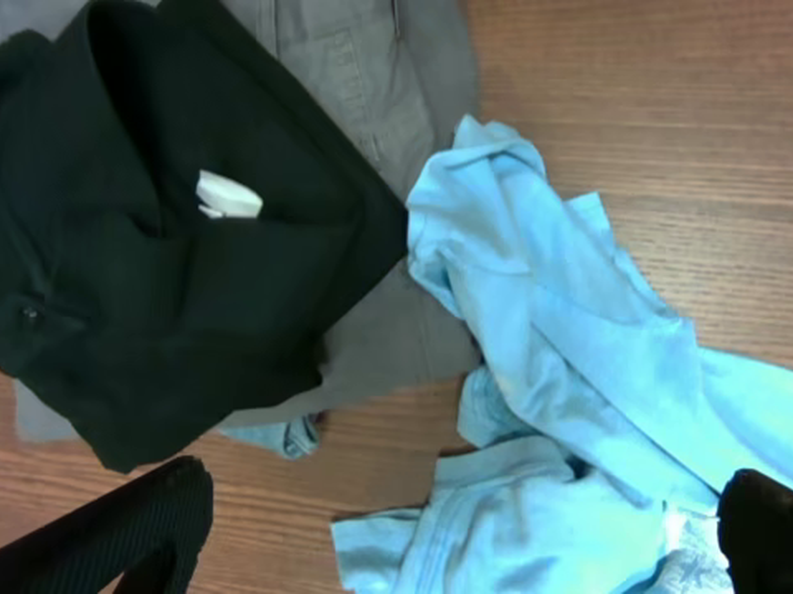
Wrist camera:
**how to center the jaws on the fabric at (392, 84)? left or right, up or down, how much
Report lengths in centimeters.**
Move 3.9 cm left and 5.0 cm up to align with the fabric at (392, 84).

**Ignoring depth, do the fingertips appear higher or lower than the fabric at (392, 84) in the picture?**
The fingertips are lower in the picture.

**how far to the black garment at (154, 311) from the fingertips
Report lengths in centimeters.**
Roughly 21.6 cm.

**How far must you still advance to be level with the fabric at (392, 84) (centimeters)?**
Around 22.2 cm forward.

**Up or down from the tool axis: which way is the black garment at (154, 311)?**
For pointing at the black garment at (154, 311), the required vertical shift in the tool frame is down.

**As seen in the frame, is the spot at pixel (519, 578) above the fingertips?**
No.

